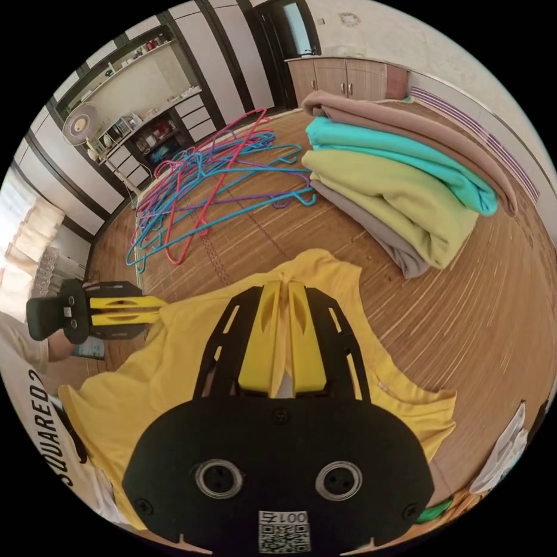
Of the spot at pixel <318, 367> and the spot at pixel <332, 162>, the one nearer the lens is the spot at pixel <318, 367>.
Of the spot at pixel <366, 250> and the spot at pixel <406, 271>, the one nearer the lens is the spot at pixel <406, 271>.
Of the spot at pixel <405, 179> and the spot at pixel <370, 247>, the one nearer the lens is the spot at pixel <405, 179>.
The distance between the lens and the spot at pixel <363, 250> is 217 mm.
